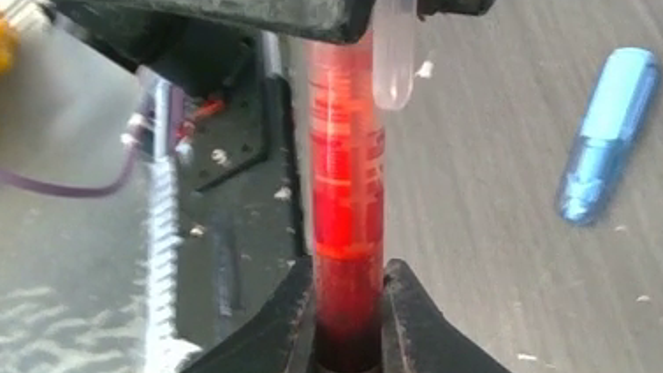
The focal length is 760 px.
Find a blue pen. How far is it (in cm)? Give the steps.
Position in the image: (623, 90)
Edges: (572, 223), (640, 49)
Apparent span = √((640 − 572)² + (223 − 49)²) = 187 px
Actual span ≈ 8.9 cm
Depth = focal length × actual span / apparent span = 760 × 8.9 / 187 = 36.2 cm
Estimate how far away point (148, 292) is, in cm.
52.4
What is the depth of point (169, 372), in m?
0.475
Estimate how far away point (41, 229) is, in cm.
65.0
